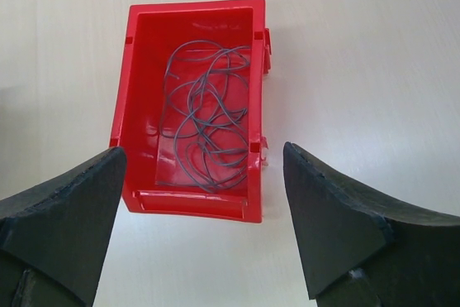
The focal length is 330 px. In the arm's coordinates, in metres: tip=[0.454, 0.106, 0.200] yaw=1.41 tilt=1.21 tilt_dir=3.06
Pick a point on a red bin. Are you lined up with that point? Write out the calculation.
Red bin: pixel (196, 203)
Where the gripper would land if it went straight down: (247, 187)
Gap right in the picture ≈ -0.037 m
Gap up in the picture ≈ -0.015 m
Picture right, in the arm's axes = (cos(yaw), sin(yaw)) = (cos(1.41), sin(1.41)) = (0.160, 0.987)
Picture up, in the arm's axes = (-sin(yaw), cos(yaw)) = (-0.987, 0.160)
Move = gap right × picture right + gap up × picture up = -0.037 × (0.160, 0.987) + (-0.015) × (-0.987, 0.160) = (0.009, -0.039) m
Target = tip + move = (0.454, 0.106) + (0.009, -0.039) = (0.463, 0.067) m
Distance to move = √(0.009² + (-0.039)²) = 0.040 m
Lined up (within 0.02 m)? 0.040 ≥ 0.02, so no
